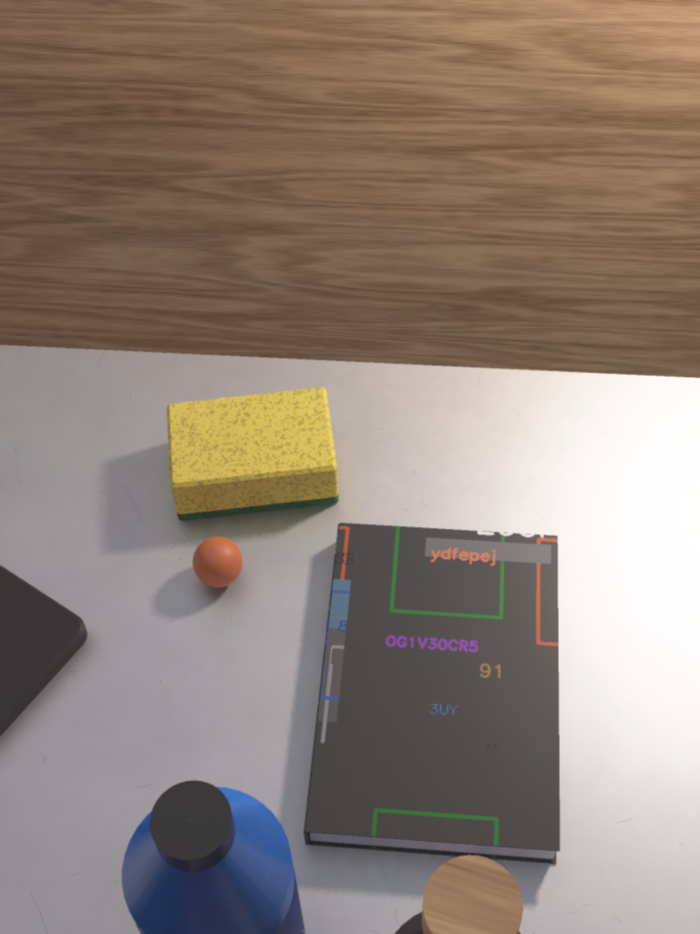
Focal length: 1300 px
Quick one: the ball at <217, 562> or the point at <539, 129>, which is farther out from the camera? point at <539, 129>
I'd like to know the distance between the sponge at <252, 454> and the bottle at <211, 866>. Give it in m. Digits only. 0.302
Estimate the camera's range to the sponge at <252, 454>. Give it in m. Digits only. 0.736
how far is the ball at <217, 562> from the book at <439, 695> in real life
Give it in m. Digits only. 0.141
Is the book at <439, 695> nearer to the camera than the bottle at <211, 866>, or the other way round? bottle
